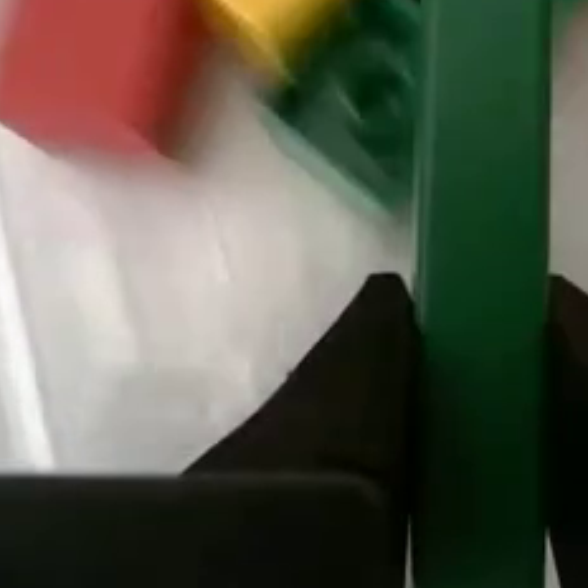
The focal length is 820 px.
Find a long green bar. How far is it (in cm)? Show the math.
Location: (487, 72)
Edge pixels: (419, 302), (545, 304)
Apparent span = sqrt((545 - 419)^2 + (304 - 302)^2) = 126 px
Real span: about 1.3 cm
Depth = focal length * real span / apparent span = 820 * 1.3 / 126 = 8.5 cm
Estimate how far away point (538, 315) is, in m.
0.087
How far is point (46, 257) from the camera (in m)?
0.159
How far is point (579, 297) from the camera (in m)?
0.095
